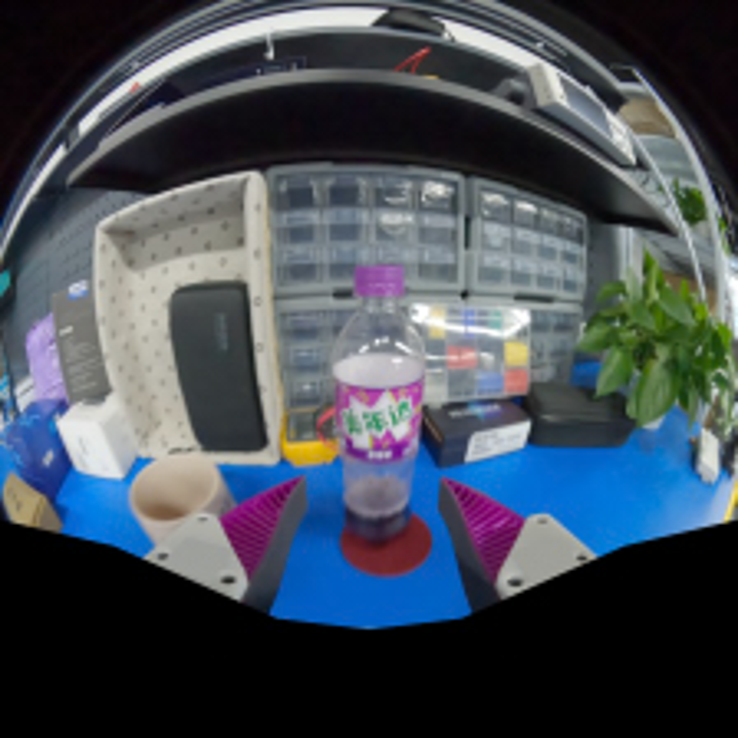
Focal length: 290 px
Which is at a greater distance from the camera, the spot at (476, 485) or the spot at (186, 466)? The spot at (476, 485).
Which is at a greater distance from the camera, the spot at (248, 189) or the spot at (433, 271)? The spot at (433, 271).
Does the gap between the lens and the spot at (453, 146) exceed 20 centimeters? Yes.
